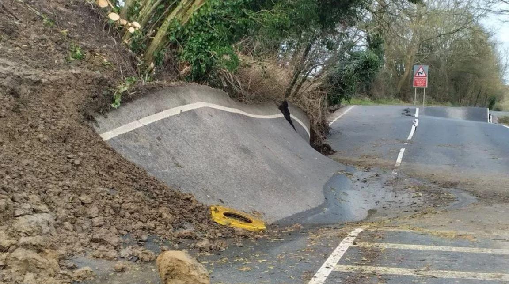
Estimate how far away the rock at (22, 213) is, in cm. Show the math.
Edge pixels: (14, 213), (29, 210)
Real size ≈ 15.9 cm
Size in pixels = √((29 - 14)² + (213 - 210)²) = 15 px
Focal length ≈ 520 px
Depth = focal length · real size / size in pixels = 520 · 15.9 / 15 = 551.2 cm
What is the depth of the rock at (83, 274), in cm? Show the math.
Edge pixels: (73, 277), (93, 271)
Real size ≈ 19.9 cm
Size in pixels = √((93 - 73)² + (277 - 271)²) = 21 px
Depth = focal length · real size / size in pixels = 520 · 19.9 / 21 = 492.8 cm
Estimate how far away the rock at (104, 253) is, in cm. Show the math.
Edge pixels: (92, 252), (118, 256)
Real size ≈ 27.1 cm
Size in pixels = √((118 - 92)² + (256 - 252)²) = 26 px
Depth = focal length · real size / size in pixels = 520 · 27.1 / 26 = 542.0 cm
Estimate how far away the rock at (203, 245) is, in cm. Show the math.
Edge pixels: (195, 245), (211, 245)
Real size ≈ 20.1 cm
Size in pixels = 211 - 195 = 16 px
Depth = focal length · real size / size in pixels = 520 · 20.1 / 16 = 653.2 cm
